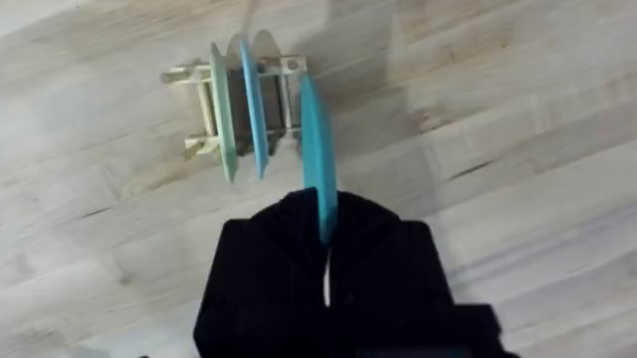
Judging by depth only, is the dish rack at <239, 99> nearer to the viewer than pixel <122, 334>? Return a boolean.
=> true
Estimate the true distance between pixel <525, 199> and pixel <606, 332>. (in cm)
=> around 23.3 cm
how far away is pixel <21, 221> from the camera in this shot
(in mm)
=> around 383 mm
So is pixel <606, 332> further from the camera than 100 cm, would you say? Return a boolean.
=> false
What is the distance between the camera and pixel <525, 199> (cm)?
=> around 41.3 cm
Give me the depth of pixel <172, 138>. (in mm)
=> around 369 mm
